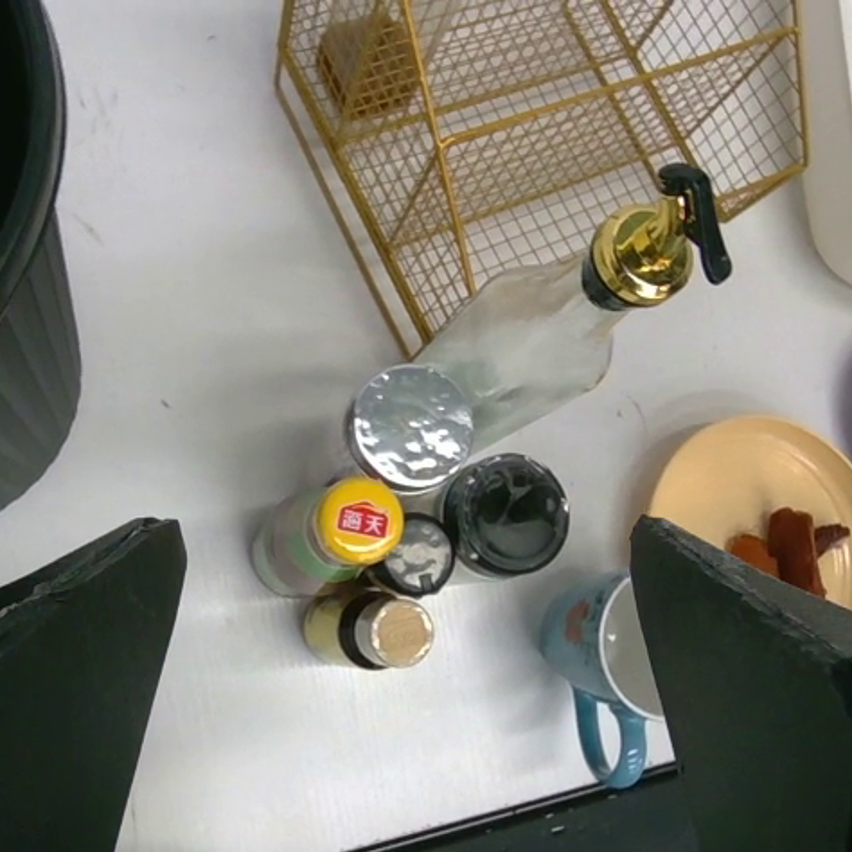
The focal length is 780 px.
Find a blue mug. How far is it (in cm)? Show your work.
Pixel: (592, 656)
Opposite edges: (577, 585), (627, 787)
Size in pixels = √((627 - 577)² + (787 - 585)²) = 208 px
Actual size ≈ 10.8 cm
Distance from the camera = focal length · actual size / size in pixels = 780 · 10.8 / 208 = 40.5 cm
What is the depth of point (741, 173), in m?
0.614
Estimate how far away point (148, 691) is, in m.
0.131
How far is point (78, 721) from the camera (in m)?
0.103
